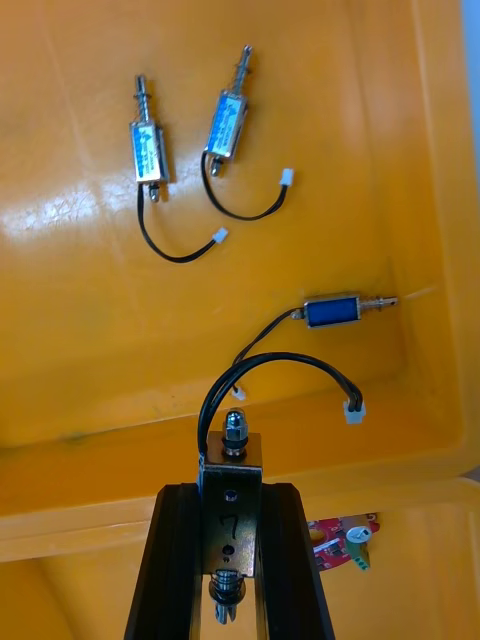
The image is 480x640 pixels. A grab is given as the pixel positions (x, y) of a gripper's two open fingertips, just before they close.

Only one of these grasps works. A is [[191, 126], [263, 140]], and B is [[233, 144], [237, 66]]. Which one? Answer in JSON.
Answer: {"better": "A", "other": "too_narrow"}

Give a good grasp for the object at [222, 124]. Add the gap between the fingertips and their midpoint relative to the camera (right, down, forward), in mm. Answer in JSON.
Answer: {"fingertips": [[201, 95], [269, 117]], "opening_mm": 36, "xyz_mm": [2, -104, 200]}

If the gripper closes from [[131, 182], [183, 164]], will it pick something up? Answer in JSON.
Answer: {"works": true}

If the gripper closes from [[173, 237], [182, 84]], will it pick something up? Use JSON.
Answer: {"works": false, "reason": "slips"}

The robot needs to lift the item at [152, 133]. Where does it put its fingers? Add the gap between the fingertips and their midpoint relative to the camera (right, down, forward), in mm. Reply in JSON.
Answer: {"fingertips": [[118, 146], [184, 137]], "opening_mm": 37, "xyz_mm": [-43, -90, 209]}

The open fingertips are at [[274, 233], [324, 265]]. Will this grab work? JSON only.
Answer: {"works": false, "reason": "misses"}

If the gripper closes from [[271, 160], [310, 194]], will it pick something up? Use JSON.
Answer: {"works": true}

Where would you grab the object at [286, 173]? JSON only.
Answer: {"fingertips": [[256, 177], [300, 210]]}

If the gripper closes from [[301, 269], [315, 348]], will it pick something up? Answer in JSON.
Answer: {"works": true}

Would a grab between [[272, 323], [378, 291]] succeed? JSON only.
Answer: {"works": false, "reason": "blocked"}

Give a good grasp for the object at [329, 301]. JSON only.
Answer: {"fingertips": [[320, 275], [327, 338]]}

